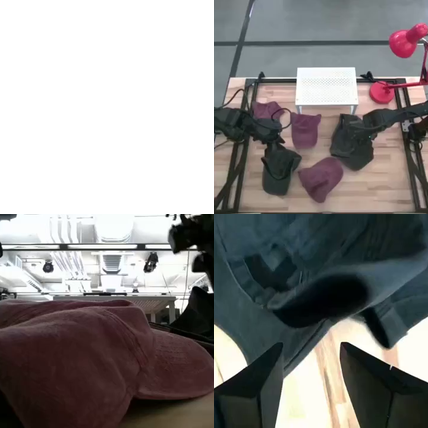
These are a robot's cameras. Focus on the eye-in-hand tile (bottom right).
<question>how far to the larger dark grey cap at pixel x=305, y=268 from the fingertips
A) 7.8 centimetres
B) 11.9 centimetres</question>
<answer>B)</answer>
